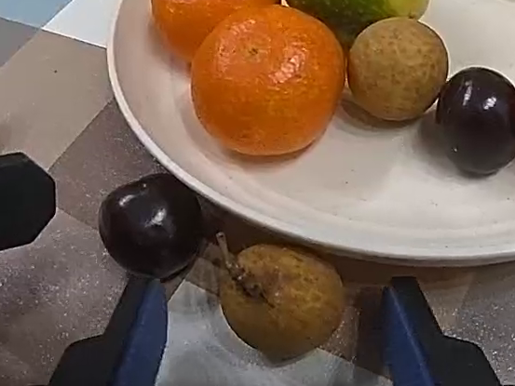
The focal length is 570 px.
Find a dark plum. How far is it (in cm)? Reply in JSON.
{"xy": [151, 226], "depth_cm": 13.4}
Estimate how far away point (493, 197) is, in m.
0.141
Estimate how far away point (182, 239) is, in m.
0.137
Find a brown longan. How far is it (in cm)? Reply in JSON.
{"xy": [283, 299], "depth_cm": 11.3}
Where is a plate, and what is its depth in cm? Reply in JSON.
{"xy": [430, 219], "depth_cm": 14.0}
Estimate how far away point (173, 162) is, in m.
0.133
